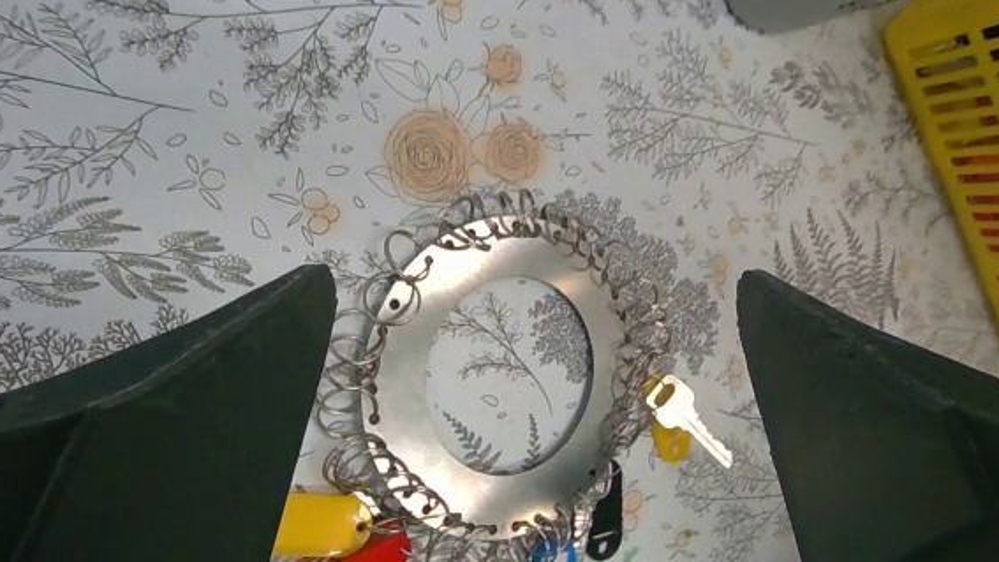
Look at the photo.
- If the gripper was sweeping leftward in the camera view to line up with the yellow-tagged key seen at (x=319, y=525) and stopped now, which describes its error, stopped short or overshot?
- stopped short
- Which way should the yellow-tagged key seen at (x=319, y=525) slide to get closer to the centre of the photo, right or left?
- right
